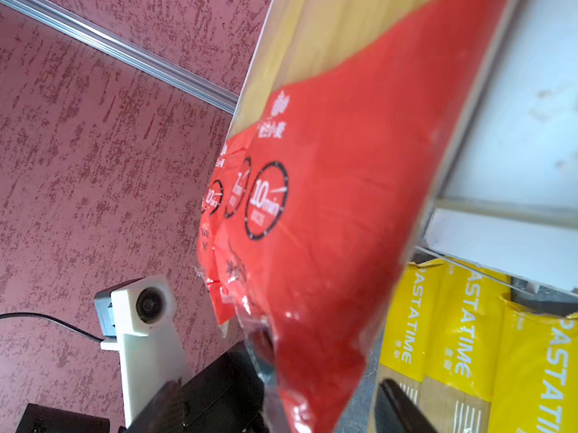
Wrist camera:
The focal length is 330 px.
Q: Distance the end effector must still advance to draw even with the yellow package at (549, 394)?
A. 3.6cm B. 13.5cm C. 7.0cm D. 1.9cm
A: B
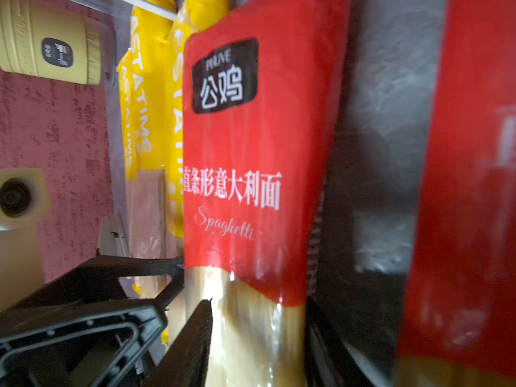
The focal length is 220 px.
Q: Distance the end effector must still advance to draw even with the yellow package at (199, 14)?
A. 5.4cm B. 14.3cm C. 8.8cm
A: C
